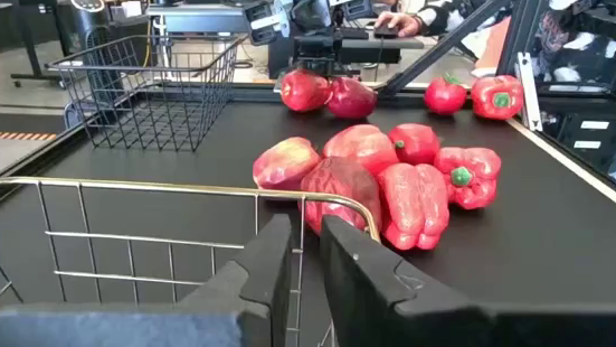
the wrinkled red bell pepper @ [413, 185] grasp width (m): 0.053
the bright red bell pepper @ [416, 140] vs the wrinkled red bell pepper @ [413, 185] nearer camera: wrinkled red bell pepper
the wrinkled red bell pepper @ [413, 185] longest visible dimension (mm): 75
